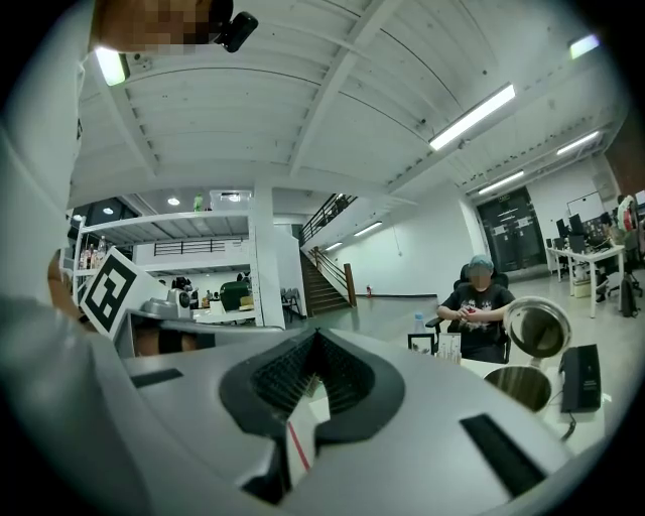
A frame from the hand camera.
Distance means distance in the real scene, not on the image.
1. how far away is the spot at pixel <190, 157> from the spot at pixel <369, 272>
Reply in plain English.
As the crow flies, the spot at pixel <369, 272> to the spot at pixel <190, 157> is 5.58 m.
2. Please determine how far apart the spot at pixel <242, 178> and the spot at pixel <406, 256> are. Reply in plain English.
The spot at pixel <242, 178> and the spot at pixel <406, 256> are 4.27 m apart.
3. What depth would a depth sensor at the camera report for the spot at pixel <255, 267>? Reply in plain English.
The estimated depth of the spot at pixel <255, 267> from the camera is 1.20 m.
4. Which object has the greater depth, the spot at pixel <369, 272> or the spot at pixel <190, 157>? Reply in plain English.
Of the spot at pixel <369, 272> and the spot at pixel <190, 157>, the one with the larger depth is the spot at pixel <369, 272>.
